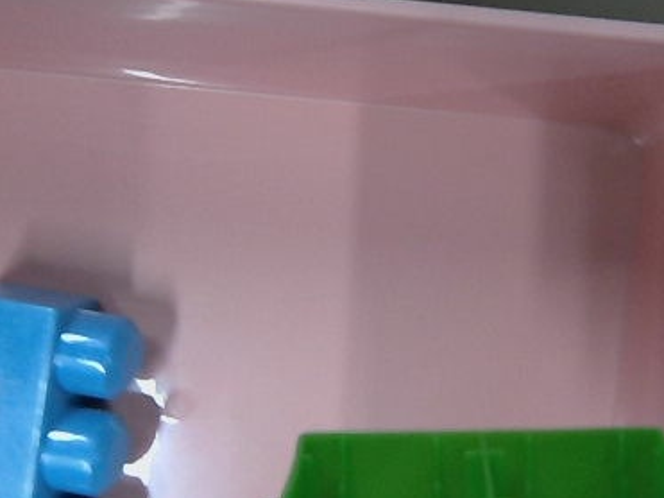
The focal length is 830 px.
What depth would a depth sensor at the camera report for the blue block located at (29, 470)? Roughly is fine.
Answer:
~28cm.
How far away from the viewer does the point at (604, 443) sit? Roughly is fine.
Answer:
~15cm.
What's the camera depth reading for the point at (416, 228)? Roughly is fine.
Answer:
~29cm.
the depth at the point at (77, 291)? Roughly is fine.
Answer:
~31cm.
